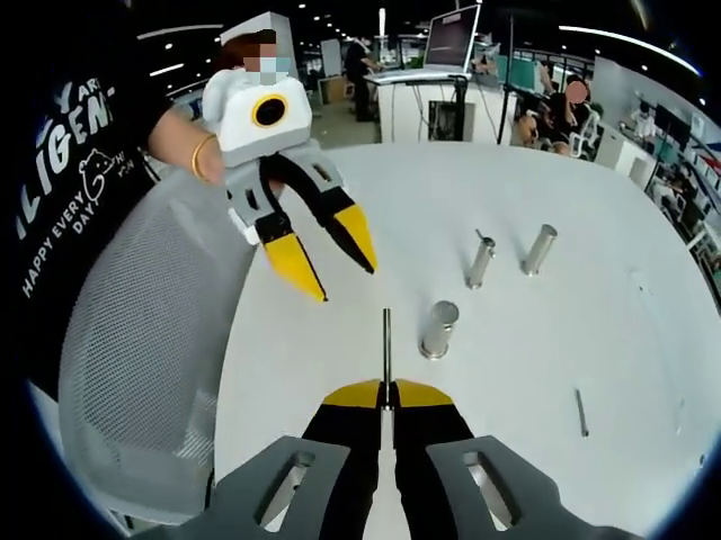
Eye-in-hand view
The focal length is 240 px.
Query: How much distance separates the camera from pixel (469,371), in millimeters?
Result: 185
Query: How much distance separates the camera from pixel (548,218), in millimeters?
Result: 306
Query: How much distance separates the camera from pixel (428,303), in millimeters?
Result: 233
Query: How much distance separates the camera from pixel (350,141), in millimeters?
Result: 2457
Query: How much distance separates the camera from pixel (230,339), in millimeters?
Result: 219
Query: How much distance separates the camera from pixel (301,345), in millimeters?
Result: 213
